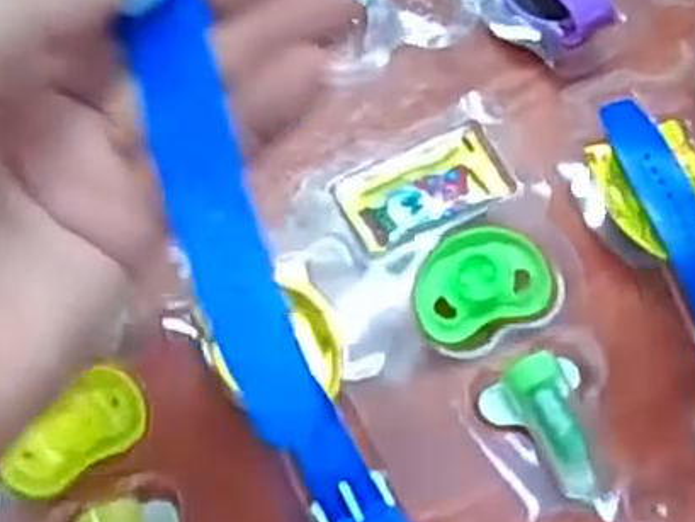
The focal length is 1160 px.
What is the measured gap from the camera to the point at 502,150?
40.4cm

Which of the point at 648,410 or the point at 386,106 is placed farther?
the point at 386,106

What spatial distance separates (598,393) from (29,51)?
0.220m

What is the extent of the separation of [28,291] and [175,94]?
0.176 feet

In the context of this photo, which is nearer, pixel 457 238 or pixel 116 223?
pixel 116 223

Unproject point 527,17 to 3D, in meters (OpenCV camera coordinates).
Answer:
(0.066, -0.090, 0.420)

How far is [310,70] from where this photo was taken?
0.254m

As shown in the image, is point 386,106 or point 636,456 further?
point 386,106

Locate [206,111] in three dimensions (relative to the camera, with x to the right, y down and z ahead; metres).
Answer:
(-0.031, -0.033, 0.254)

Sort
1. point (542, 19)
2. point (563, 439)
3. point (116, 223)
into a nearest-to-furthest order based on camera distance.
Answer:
point (116, 223), point (563, 439), point (542, 19)

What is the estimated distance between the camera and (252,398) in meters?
0.235

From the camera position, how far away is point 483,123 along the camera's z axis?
411mm

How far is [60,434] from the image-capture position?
1.220 ft

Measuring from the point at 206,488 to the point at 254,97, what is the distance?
0.520 ft

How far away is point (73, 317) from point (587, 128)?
0.740ft

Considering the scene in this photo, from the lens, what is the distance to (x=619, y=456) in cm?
37.3

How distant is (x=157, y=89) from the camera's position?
0.852 ft

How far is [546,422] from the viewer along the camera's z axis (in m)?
0.368

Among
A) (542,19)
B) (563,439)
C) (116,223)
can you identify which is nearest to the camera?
(116,223)

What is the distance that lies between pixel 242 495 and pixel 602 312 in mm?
132

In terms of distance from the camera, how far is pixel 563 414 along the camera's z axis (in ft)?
1.203

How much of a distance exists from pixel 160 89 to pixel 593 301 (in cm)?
18.7

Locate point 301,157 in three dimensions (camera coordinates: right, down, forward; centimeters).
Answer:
(-1.7, -3.8, 42.1)
